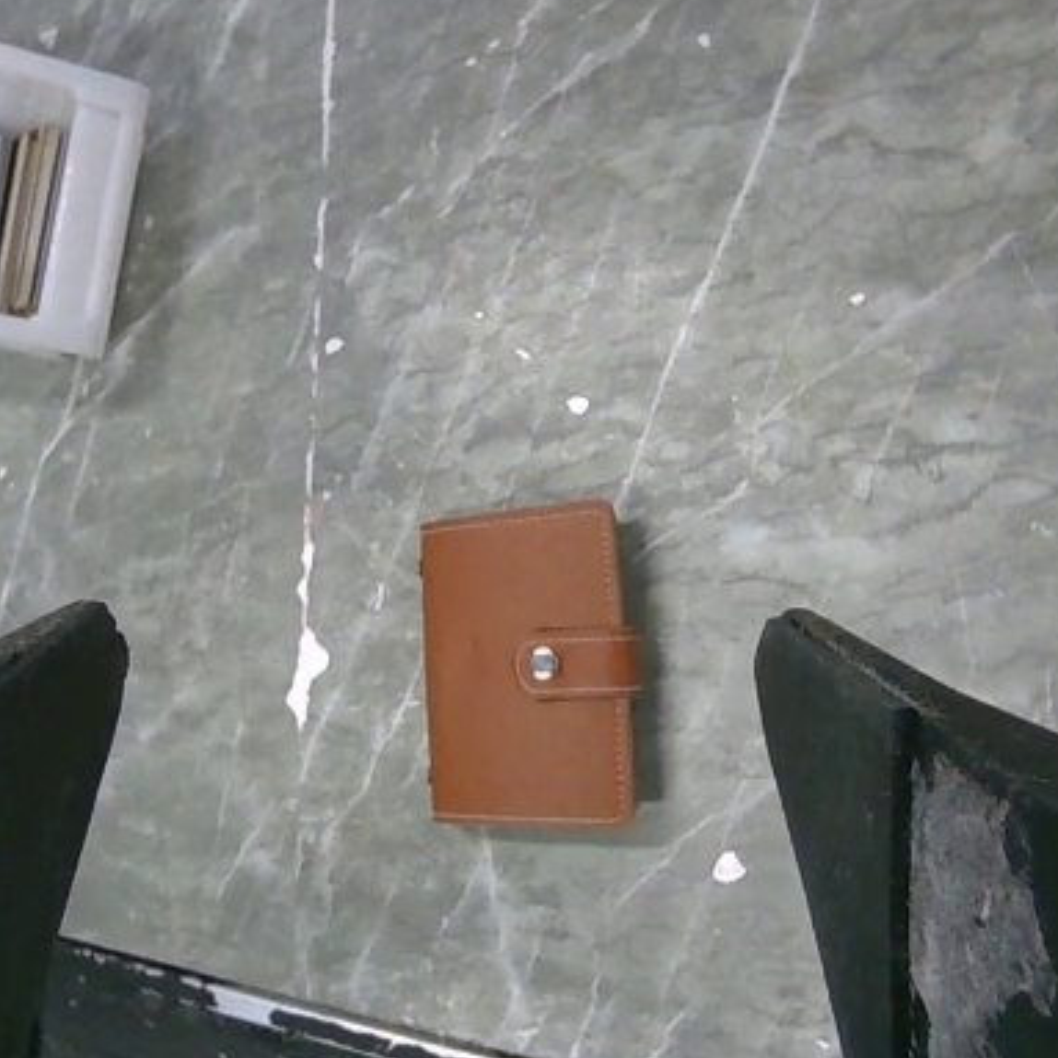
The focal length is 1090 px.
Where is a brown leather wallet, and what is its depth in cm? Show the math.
Pixel: (534, 658)
Opposite edges: (527, 512), (539, 821)
Size in the image = √((539 − 527)² + (821 − 512)²) = 309 px
Physical size ≈ 10.1 cm
Depth = focal length × physical size / size in the image = 1090 × 10.1 / 309 = 35.6 cm
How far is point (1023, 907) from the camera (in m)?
0.077
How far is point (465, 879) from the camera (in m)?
0.383
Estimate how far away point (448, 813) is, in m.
0.370
